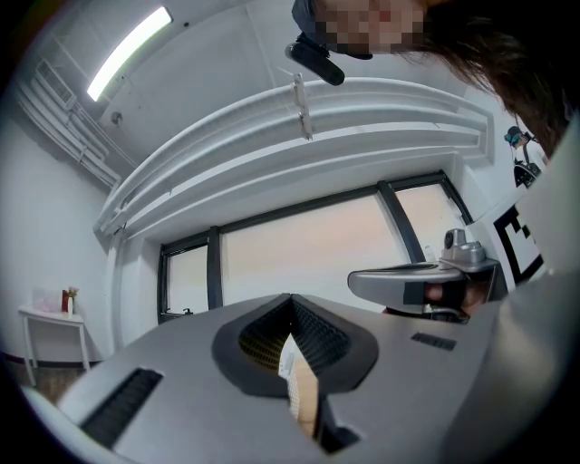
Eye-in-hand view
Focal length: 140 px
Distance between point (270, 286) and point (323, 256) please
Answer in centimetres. 47.8
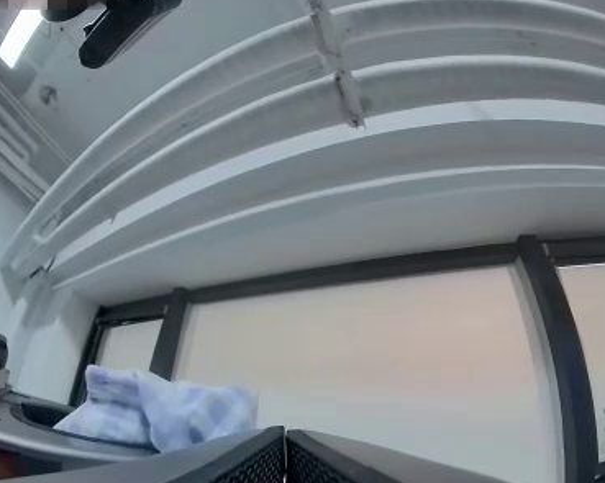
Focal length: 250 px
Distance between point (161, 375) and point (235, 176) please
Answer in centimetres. 97.4
